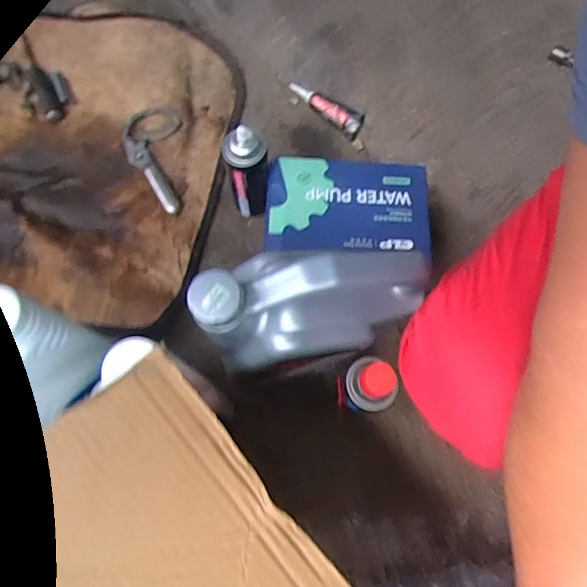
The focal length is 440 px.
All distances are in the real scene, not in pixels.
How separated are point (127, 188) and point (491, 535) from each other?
2.386 ft

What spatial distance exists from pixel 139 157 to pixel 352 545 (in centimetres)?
65.9

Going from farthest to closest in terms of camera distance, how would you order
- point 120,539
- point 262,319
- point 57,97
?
point 57,97, point 262,319, point 120,539

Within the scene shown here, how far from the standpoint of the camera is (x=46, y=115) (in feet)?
2.534

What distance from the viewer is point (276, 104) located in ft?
2.572

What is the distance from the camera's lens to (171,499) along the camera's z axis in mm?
308

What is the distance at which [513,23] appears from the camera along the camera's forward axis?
2.572 feet

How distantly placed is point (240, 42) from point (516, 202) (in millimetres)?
571

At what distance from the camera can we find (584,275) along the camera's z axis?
0.637 feet

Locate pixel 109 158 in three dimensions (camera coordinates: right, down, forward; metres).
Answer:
(-0.304, -0.223, 0.730)

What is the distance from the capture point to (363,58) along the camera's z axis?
755 millimetres

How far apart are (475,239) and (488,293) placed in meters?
0.409

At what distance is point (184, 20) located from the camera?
0.822 meters

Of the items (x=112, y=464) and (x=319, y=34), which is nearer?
(x=112, y=464)

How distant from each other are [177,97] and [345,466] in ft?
2.173

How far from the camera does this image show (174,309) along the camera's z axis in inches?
25.50

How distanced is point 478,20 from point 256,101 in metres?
0.423

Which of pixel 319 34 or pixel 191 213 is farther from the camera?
pixel 319 34

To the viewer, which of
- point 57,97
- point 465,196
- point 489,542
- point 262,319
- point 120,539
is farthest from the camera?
point 57,97

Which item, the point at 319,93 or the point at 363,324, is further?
the point at 319,93

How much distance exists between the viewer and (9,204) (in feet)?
2.362

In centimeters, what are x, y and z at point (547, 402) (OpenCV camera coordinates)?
(12.3, 5.3, 21.4)

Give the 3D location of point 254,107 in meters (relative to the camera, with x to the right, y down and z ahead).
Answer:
(-0.069, -0.325, 0.774)
